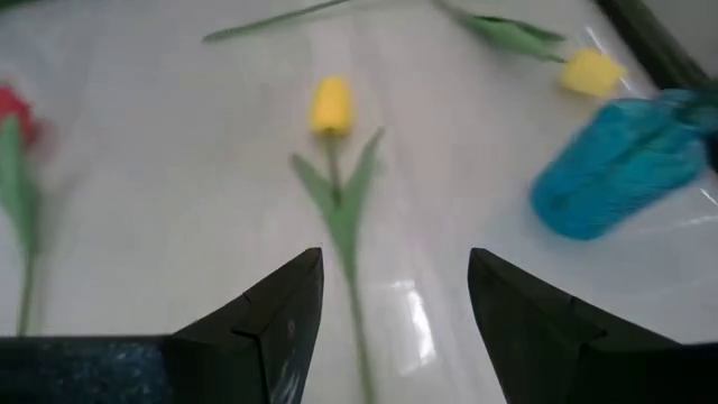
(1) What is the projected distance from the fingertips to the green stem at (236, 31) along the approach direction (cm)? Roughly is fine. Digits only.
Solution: 29
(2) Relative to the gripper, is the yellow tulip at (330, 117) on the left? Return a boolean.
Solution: true
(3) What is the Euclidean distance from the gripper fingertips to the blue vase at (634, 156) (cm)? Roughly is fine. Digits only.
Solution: 17
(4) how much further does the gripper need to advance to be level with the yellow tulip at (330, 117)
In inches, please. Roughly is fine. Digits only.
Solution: 7
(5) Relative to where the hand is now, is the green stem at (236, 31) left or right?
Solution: left
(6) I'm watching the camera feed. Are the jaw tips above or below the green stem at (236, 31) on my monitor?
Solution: below
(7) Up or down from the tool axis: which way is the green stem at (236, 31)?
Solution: up
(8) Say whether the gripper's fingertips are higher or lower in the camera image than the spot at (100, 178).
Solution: lower
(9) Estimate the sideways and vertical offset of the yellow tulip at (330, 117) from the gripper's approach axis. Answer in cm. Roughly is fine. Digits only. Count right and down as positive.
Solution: (-4, -2)
